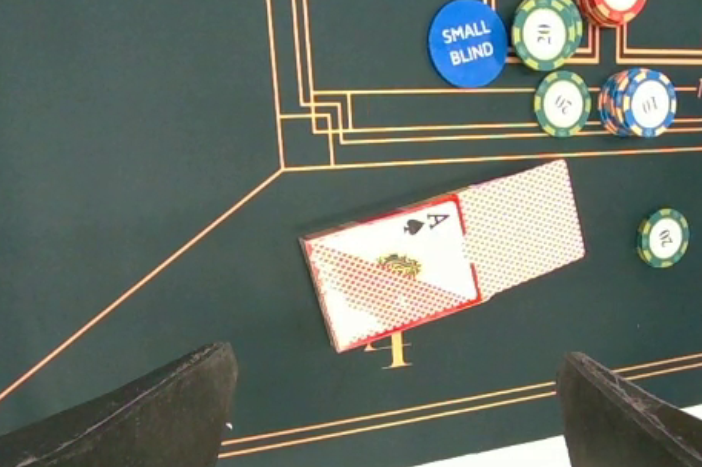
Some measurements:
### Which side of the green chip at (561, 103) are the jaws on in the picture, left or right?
Left.

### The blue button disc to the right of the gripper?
Yes.

